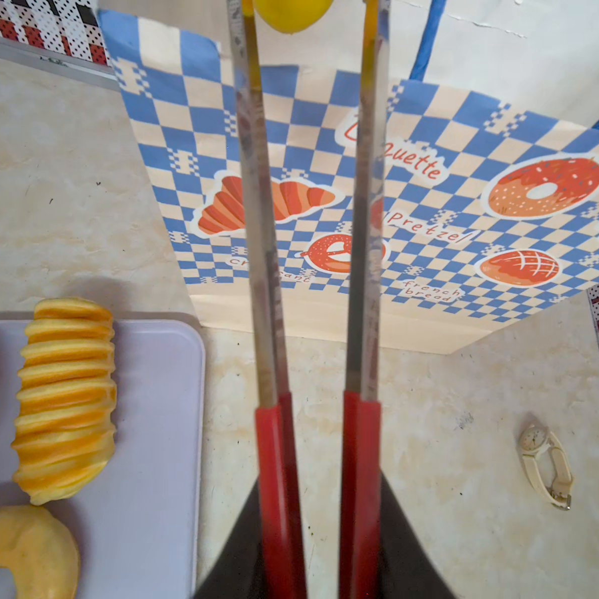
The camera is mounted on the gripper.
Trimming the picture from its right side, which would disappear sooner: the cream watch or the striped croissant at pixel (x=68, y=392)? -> the cream watch
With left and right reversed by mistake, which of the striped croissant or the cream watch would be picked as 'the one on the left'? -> the cream watch
